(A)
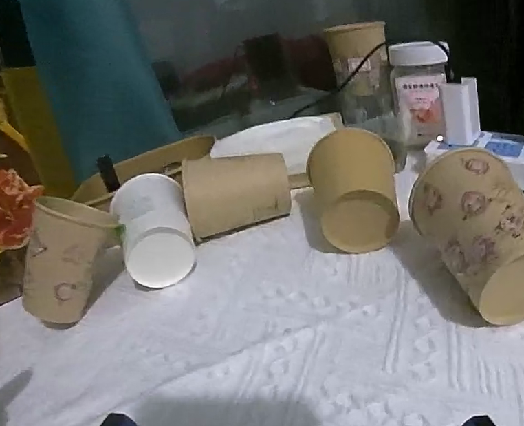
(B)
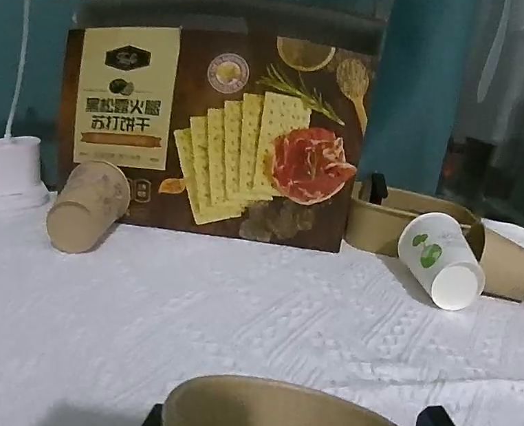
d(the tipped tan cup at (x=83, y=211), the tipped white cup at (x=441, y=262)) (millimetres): 323
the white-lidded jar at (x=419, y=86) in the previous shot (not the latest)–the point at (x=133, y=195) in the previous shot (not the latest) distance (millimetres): 298
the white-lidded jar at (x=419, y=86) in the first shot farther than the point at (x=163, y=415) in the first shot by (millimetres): 201
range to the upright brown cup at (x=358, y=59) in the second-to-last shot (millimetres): 450
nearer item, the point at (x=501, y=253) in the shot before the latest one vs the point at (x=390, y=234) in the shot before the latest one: point at (x=501, y=253) in the shot before the latest one
